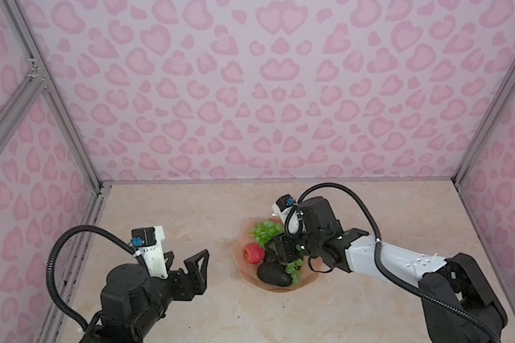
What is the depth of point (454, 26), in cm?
90.2
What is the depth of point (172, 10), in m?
0.88
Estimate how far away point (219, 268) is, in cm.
103.3
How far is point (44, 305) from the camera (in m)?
1.00
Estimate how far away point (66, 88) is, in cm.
101.4
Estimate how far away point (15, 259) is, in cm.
89.2
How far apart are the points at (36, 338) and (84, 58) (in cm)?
71.5
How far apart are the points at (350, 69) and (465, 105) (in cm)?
35.7
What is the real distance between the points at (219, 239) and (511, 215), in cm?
80.6
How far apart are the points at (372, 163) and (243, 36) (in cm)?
56.6
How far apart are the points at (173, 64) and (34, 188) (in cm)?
47.3
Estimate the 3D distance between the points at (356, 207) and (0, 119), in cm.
77.2
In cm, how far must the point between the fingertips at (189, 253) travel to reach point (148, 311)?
19.0
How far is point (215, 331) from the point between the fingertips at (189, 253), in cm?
26.8
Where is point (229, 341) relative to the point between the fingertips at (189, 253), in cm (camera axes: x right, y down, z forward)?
6.8, 22.5, 15.1
